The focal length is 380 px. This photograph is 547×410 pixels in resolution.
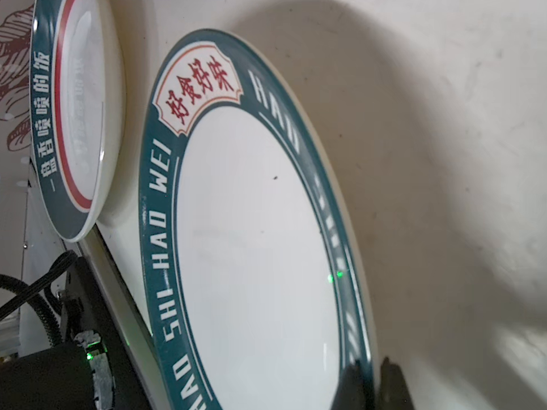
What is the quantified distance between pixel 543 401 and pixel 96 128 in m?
0.317

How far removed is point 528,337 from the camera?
8.3 centimetres

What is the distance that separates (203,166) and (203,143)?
0.011 meters

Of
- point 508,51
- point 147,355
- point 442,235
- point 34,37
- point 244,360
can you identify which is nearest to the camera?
point 508,51

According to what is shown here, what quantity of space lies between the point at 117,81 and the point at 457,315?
23.6 centimetres

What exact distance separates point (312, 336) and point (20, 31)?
484 mm

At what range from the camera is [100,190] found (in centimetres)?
28.0

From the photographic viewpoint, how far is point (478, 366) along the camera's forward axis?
0.095 meters

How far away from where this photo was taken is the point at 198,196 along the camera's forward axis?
196 mm

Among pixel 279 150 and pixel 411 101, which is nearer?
pixel 411 101

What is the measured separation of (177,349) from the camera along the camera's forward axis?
0.722 feet

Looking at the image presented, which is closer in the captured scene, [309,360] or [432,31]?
[432,31]

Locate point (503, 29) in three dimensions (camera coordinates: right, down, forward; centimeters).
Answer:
(5.3, -3.8, 7.6)

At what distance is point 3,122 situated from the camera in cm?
51.9

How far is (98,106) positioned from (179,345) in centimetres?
17.7

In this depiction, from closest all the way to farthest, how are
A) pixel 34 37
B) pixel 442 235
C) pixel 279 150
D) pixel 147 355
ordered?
pixel 442 235 < pixel 279 150 < pixel 147 355 < pixel 34 37

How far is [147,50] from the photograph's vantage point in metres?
0.250

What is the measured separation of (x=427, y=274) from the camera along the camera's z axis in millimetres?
103

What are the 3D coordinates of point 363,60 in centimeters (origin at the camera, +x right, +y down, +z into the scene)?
(2.8, -4.2, 11.2)

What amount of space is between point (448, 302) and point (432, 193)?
2.8 centimetres

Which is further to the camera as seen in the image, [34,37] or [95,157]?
[34,37]

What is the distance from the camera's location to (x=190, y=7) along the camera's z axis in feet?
0.668

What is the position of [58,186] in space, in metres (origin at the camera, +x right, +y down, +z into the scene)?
(-0.166, -0.017, 0.365)
